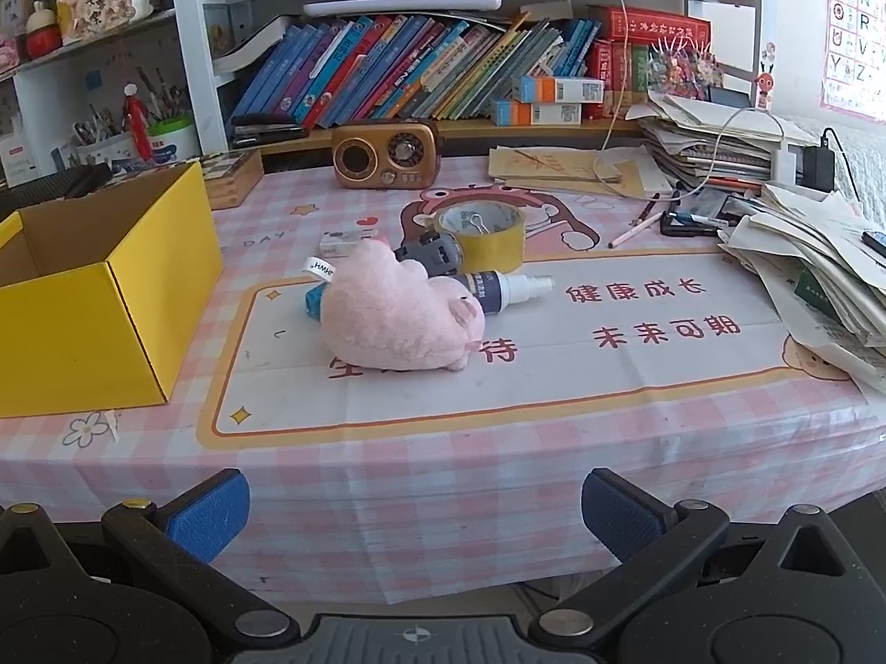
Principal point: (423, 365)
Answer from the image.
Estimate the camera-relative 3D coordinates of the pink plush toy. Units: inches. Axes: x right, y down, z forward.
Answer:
(-0.3, -0.8, 12.5)
